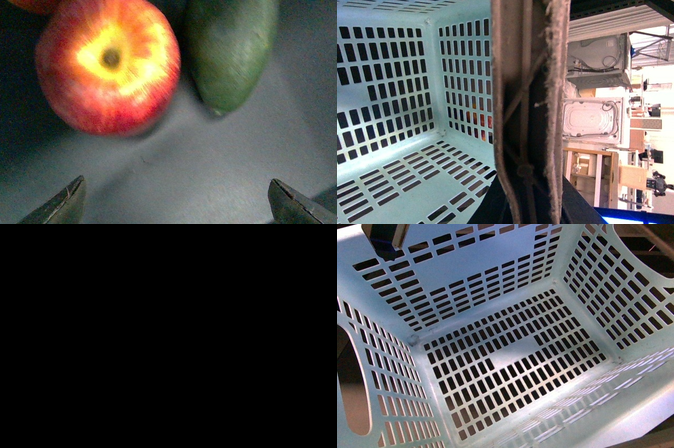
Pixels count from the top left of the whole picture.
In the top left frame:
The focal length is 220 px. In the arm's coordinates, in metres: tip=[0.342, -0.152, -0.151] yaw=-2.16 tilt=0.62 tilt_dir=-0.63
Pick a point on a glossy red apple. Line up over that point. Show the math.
Glossy red apple: pixel (107, 66)
Going straight down, the gripper lands at: (166, 175)
Gap right in the image ~ -0.032 m
Gap up in the image ~ 0.055 m
Image right, in the arm's axes = (cos(yaw), sin(yaw)) = (cos(-2.16), sin(-2.16)) = (-0.556, -0.831)
Image up, in the arm's axes = (-sin(yaw), cos(yaw)) = (0.831, -0.556)
Move = gap right * image right + gap up * image up = -0.032 * (-0.556, -0.831) + 0.055 * (0.831, -0.556) = (0.063, -0.004) m
Target = tip + move = (0.342, -0.152) + (0.063, -0.004) = (0.405, -0.156) m
Distance to move = sqrt(0.063**2 + (-0.004)**2) = 0.063 m
Lined up to begin with (within 0.02 m)? 0.063 >= 0.02, so no
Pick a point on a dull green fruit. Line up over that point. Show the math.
Dull green fruit: pixel (230, 53)
Going straight down, the gripper lands at: (166, 175)
Gap right in the image ~ 0.032 m
Gap up in the image ~ 0.071 m
Image right, in the arm's axes = (cos(yaw), sin(yaw)) = (cos(-2.16), sin(-2.16)) = (-0.556, -0.831)
Image up, in the arm's axes = (-sin(yaw), cos(yaw)) = (0.831, -0.556)
Move = gap right * image right + gap up * image up = 0.032 * (-0.556, -0.831) + 0.071 * (0.831, -0.556) = (0.041, -0.066) m
Target = tip + move = (0.342, -0.152) + (0.041, -0.066) = (0.383, -0.218) m
Distance to move = sqrt(0.041**2 + (-0.066)**2) = 0.078 m
Lined up to begin with (within 0.02 m)? 0.078 >= 0.02, so no
